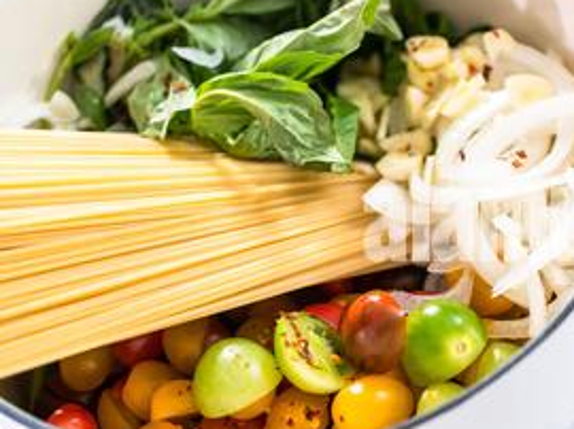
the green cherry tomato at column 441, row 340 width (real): 1.0 inches
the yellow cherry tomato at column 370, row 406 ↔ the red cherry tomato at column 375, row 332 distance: 1.1 inches
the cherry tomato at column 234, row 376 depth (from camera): 27.0 inches
